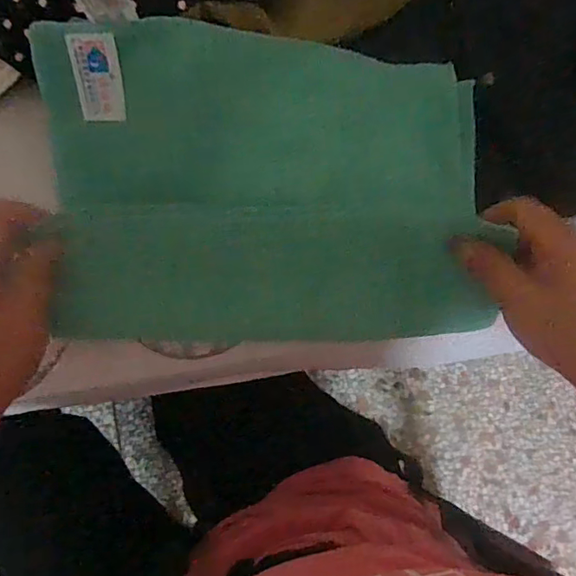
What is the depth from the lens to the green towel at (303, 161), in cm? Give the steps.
Edge pixels: (59, 230), (513, 233)
Actual span across the line of sight ≈ 32.8 cm
Apparent span = √((513 − 59)² + (233 − 230)²) = 454 px
Focal length ≈ 520 px
Depth = focal length × actual span / apparent span = 520 × 32.8 / 454 = 37.6 cm
